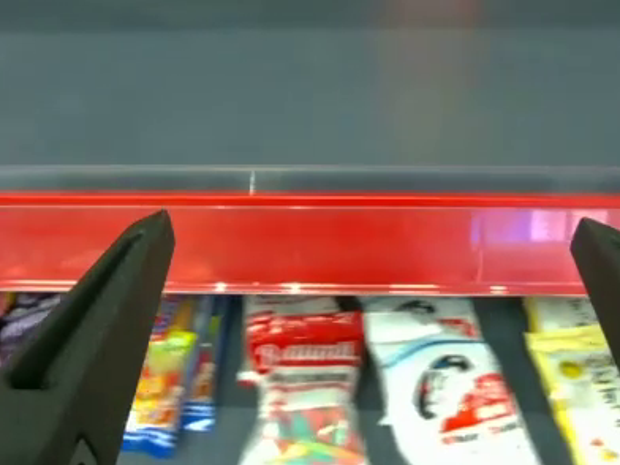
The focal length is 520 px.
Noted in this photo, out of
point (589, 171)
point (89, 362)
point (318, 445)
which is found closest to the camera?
point (89, 362)

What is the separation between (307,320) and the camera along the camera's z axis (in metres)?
0.499

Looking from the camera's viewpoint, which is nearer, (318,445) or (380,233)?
(380,233)

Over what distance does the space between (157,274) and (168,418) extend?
0.369 meters

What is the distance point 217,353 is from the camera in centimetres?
50.7

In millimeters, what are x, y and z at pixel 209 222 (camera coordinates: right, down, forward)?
(-33, -3, 173)

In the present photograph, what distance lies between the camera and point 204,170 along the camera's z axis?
0.177m

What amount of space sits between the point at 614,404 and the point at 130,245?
470mm

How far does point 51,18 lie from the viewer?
27.8 centimetres

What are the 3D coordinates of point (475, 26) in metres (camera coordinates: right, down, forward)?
(0.077, -0.096, 0.244)

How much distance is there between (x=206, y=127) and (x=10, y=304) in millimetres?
484

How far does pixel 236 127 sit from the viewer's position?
0.195 meters

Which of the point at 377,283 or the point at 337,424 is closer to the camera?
the point at 377,283

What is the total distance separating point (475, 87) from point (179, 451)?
389mm

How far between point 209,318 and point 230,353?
0.040 metres

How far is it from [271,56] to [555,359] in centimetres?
39.6

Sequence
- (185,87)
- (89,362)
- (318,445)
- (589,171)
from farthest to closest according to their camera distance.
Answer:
(318,445), (185,87), (589,171), (89,362)

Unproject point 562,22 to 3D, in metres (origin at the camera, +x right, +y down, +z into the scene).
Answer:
(0.118, -0.098, 0.242)

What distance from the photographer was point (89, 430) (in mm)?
84

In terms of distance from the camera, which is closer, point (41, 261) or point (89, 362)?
point (89, 362)

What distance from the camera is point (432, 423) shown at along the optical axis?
1.403 feet

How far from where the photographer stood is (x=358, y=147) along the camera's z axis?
7.11 inches

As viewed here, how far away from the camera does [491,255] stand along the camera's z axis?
0.555 ft
